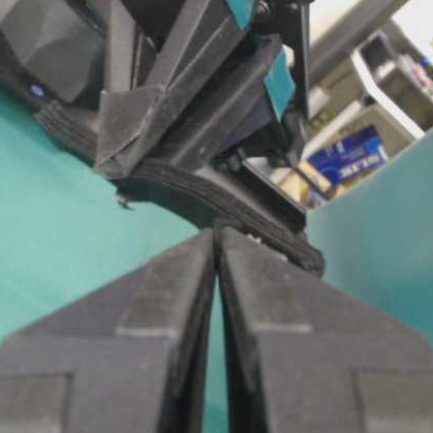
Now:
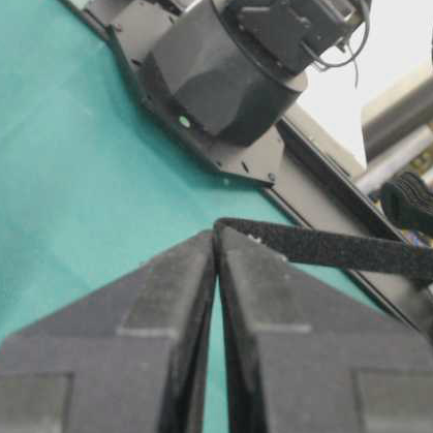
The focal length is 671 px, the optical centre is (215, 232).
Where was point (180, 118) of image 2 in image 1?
[32, 87]
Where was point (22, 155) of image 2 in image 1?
out of view
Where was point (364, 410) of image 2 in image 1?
on the gripper
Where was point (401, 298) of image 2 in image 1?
hidden
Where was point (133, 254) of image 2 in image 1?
out of view
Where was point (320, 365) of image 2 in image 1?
on the gripper
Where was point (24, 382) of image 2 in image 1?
on the gripper
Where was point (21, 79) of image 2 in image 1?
out of view
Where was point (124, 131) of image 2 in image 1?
out of view
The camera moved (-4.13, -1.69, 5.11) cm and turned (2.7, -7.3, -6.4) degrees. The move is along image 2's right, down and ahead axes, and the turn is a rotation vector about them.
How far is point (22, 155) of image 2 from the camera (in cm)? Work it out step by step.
Match in image 1: out of view, so can't triangulate
Depth: about 41.9 cm
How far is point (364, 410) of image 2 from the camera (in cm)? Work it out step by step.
Match in image 1: it moves with the camera, so can't triangulate
Depth: about 7.8 cm
